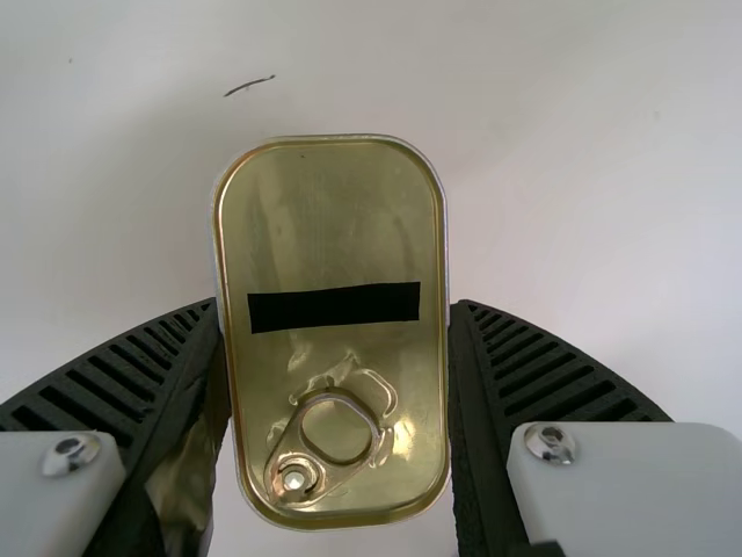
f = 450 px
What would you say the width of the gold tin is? 2 inches.
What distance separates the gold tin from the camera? 4 inches.
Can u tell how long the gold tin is 4 inches.
